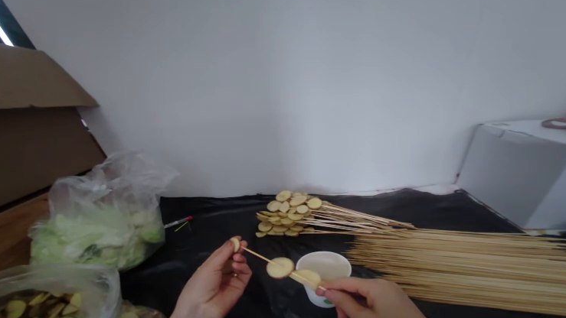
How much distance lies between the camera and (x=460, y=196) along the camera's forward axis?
0.607 metres

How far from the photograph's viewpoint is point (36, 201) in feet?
1.365

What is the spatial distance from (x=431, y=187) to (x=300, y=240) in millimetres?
426

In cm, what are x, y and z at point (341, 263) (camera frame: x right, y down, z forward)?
(8.2, 19.0, 30.4)

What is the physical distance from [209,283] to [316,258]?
0.155 metres

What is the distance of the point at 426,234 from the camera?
17.39 inches

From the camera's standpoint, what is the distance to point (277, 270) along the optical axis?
26.9cm

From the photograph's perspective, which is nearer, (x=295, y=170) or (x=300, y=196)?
(x=300, y=196)

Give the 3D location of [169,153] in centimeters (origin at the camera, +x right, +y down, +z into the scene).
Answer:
(-32.8, -1.7, 69.7)

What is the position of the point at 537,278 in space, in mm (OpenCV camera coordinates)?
(352, 218, 304)

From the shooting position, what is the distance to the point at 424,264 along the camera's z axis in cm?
34.9

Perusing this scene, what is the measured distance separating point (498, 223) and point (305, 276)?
0.470m

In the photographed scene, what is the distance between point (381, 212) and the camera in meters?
0.558

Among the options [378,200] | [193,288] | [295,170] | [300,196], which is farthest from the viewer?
[295,170]

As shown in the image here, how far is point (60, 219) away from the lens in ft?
1.125

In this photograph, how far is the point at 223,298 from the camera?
23.8 cm

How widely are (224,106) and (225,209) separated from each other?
0.373m

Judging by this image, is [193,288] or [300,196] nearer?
[193,288]

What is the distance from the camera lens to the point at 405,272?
0.344m

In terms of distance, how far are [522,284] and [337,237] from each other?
27.2 cm

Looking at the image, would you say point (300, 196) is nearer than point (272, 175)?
Yes

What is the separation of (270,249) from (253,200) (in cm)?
27.0

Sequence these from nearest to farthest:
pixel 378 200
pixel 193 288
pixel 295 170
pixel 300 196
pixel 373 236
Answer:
pixel 193 288, pixel 373 236, pixel 300 196, pixel 378 200, pixel 295 170
